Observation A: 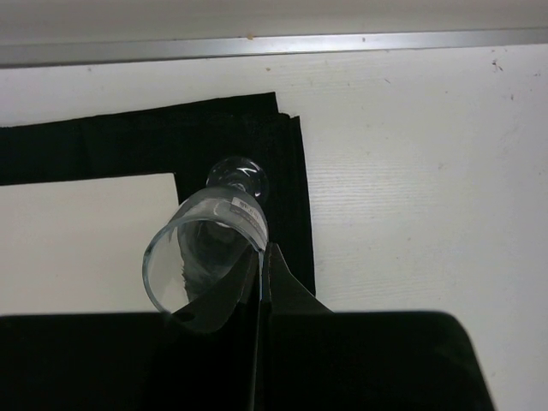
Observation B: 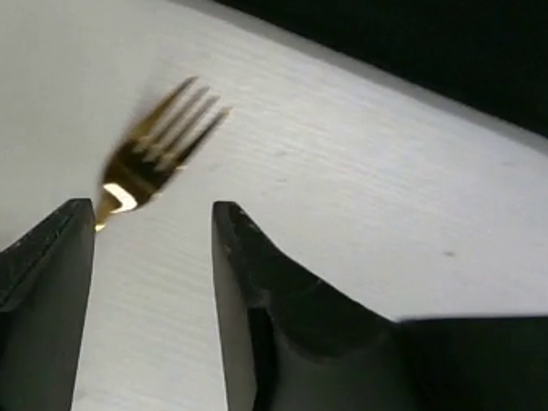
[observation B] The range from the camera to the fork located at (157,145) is 244 millimeters.
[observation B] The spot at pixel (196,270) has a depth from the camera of 252 millimeters.
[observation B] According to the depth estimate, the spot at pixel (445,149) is 287 millimeters from the camera.
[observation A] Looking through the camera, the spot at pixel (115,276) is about 374 millimeters away.
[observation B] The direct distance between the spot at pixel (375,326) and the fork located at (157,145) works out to 178 millimeters.
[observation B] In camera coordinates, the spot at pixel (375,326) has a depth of 79 millimeters.
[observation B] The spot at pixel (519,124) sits 289 millimeters from the camera.
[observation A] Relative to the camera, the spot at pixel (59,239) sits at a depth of 372 millimeters.
